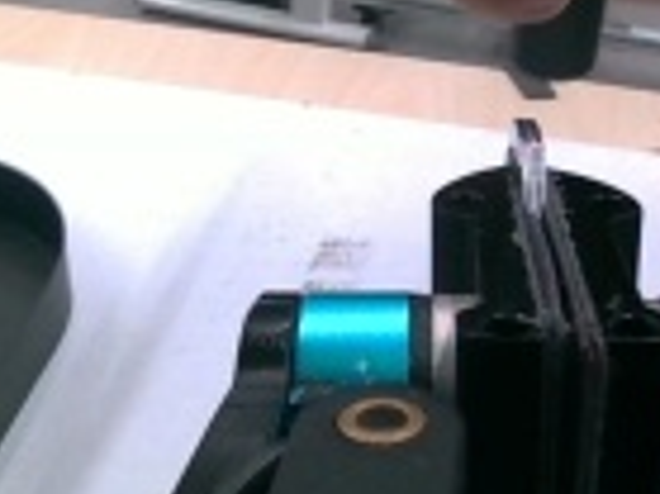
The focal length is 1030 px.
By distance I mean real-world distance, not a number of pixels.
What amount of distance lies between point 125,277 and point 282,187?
0.096 meters

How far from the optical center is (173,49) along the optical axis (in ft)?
2.099

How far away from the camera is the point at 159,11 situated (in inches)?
86.54

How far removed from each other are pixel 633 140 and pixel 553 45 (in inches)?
12.98

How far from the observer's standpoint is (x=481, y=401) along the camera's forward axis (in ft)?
0.258

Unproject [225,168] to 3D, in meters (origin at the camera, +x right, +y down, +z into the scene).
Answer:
(-0.049, -0.038, 0.504)

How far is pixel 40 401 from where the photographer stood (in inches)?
14.57

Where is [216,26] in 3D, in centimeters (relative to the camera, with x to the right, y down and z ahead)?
(-23.0, -45.9, 215.5)

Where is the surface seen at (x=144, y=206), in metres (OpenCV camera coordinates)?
(-0.081, -0.019, 0.472)

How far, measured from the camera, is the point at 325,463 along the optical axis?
0.066 metres

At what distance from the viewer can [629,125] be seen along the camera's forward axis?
0.578 meters

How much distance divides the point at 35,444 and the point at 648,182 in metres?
0.324

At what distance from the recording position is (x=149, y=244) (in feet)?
1.475

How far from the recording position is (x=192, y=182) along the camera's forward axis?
492mm

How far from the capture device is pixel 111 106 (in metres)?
0.547
